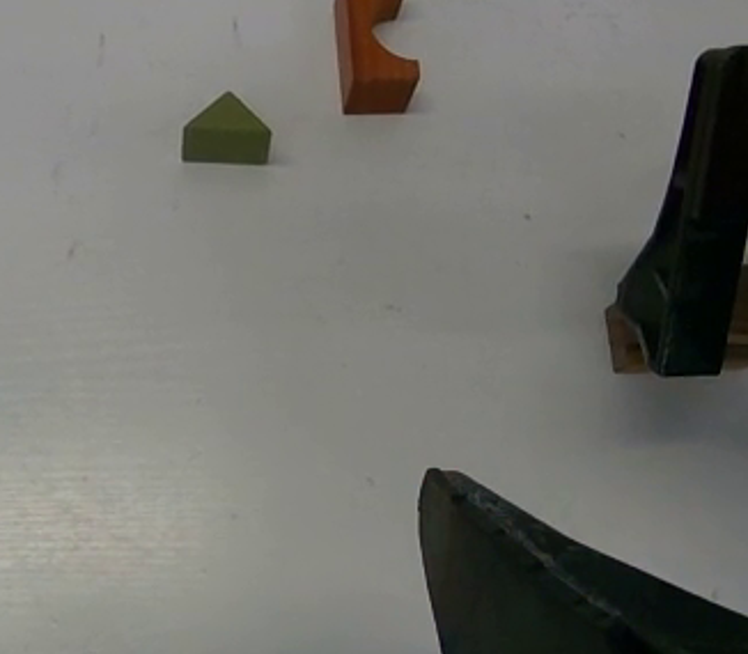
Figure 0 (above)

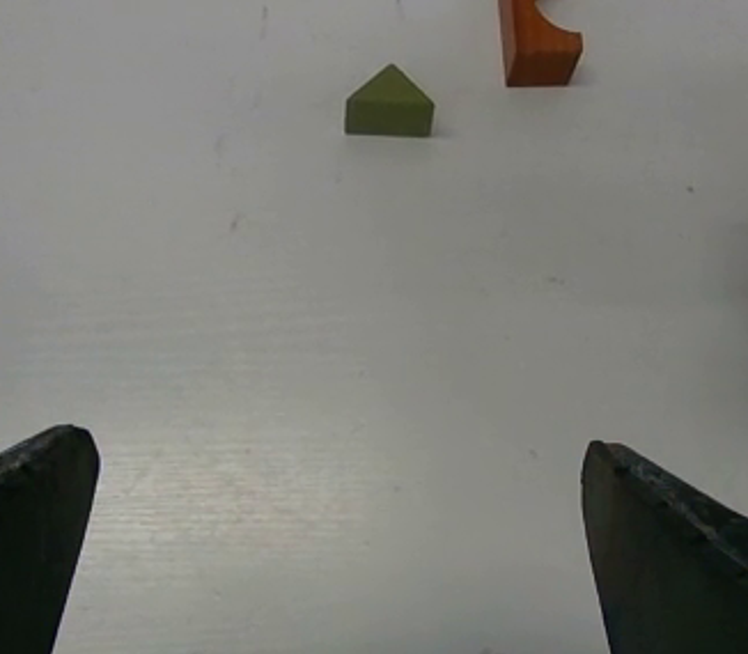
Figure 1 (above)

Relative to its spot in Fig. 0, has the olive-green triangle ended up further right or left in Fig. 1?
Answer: right
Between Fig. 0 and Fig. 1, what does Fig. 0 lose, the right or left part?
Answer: left
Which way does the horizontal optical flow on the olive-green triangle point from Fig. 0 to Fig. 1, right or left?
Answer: right
